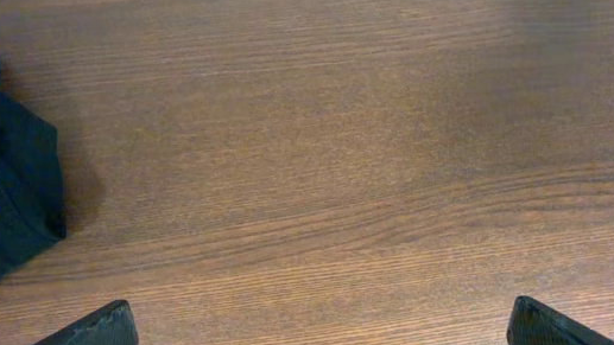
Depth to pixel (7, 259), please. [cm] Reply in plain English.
Its depth is about 27.2 cm.
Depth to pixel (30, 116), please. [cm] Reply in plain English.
Its depth is about 31.2 cm.
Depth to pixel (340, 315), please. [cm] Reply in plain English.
Its depth is about 26.9 cm.
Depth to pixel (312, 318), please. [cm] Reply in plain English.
Its depth is about 26.9 cm.
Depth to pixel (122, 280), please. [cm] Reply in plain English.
Its depth is about 28.6 cm.
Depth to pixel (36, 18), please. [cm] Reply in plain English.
Its depth is about 38.9 cm.
